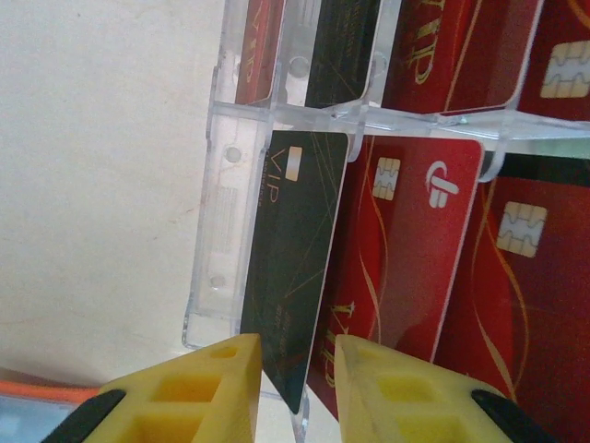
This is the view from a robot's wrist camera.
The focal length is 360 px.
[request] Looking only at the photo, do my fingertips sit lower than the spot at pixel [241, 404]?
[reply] No.
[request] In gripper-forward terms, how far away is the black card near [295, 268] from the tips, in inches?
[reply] The black card near [295, 268]: 1.0 inches.
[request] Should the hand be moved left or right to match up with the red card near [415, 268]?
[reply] Hmm, right.
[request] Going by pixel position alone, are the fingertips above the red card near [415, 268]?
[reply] No.
